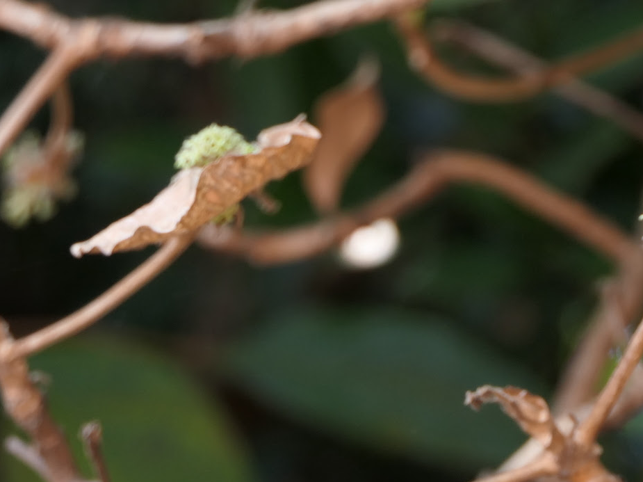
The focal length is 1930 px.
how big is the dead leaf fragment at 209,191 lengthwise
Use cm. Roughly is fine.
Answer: Maybe 5 cm.
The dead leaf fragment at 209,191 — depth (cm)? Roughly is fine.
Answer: It's about 34 cm away.
